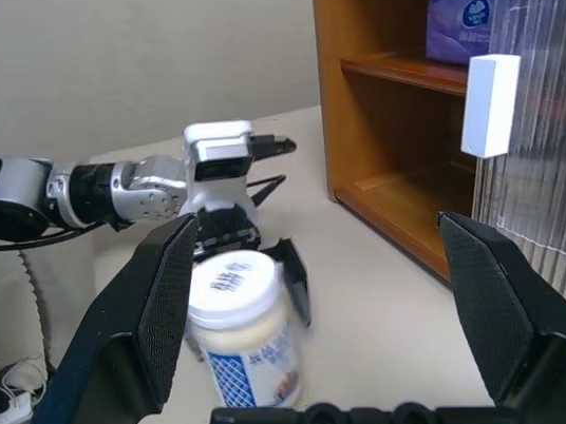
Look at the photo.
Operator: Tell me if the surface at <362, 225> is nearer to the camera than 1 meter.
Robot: Yes
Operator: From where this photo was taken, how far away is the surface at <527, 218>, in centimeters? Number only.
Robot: 24.9
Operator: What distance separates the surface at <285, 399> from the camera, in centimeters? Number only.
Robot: 25.0
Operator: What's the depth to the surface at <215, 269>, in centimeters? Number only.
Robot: 24.8
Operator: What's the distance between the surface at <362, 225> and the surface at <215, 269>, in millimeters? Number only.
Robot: 243
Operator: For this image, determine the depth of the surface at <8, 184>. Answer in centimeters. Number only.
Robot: 37.3
